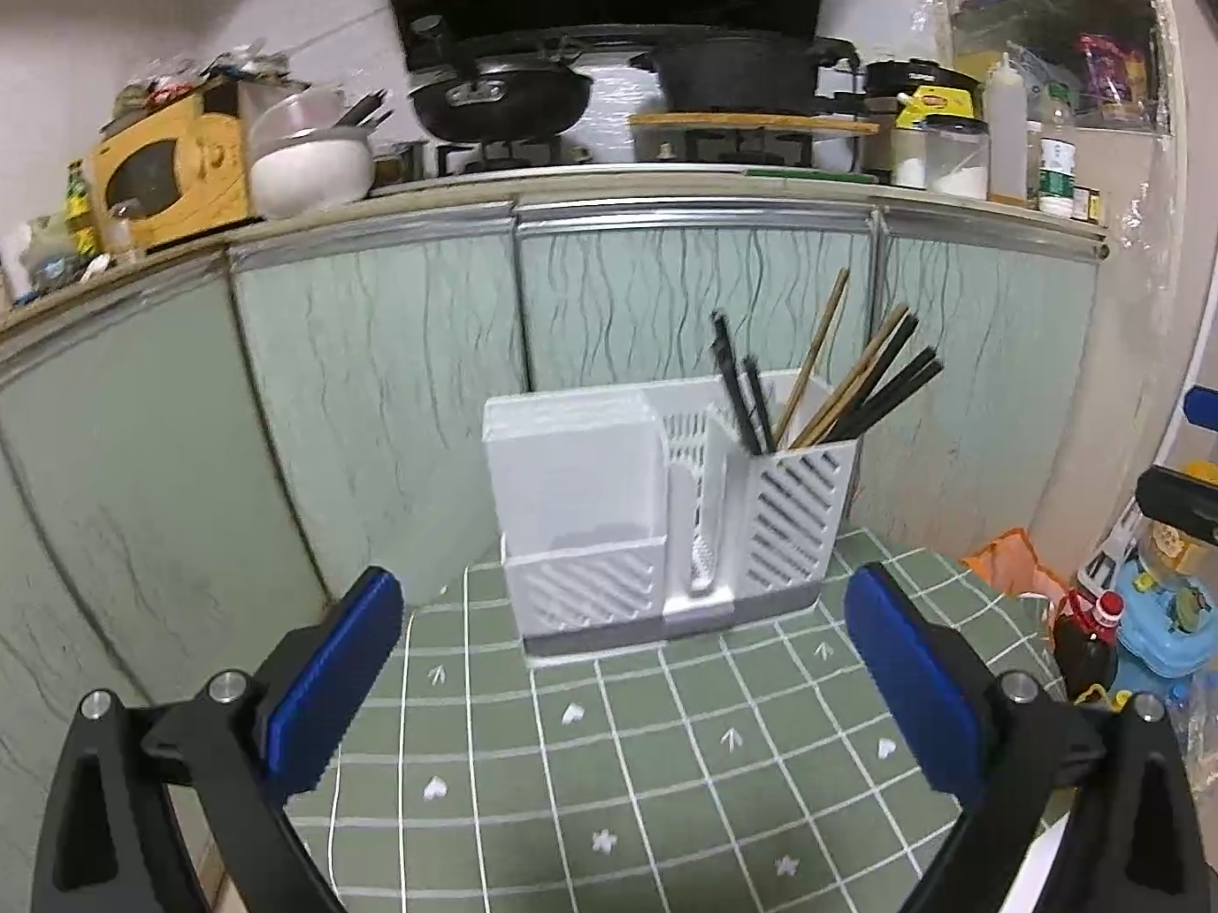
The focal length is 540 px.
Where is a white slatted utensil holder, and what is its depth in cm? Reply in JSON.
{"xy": [643, 527], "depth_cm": 34.8}
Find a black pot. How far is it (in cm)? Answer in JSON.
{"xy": [721, 72], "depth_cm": 72.1}
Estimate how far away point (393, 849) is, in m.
0.23
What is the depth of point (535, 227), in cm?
61.9
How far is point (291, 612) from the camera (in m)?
0.79
